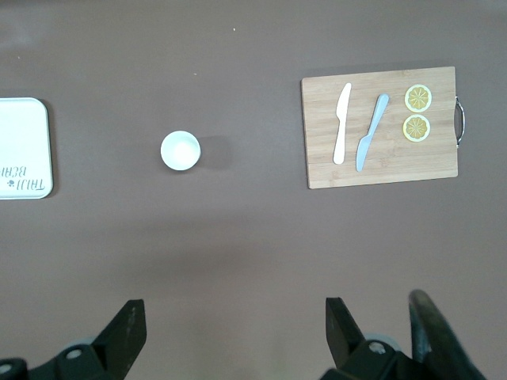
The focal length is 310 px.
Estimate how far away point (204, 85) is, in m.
0.666
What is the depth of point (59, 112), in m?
0.671
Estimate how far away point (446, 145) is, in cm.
66.1
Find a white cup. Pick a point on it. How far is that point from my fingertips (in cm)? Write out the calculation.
Where the fingertips would meet: pixel (235, 302), depth ~ 16.4 cm
White cup: pixel (180, 150), depth ~ 60.4 cm
Forward = object depth - fingertip depth = 60.4 - 16.4 = 44.0 cm
Right of the fingertips ~ -13.7 cm
Down from the fingertips ~ -14.1 cm
Total distance = sqrt(forward**2 + right**2 + down**2) = sqrt(44.0**2 + (-13.7)**2 + (-14.1)**2) = 48.2 cm
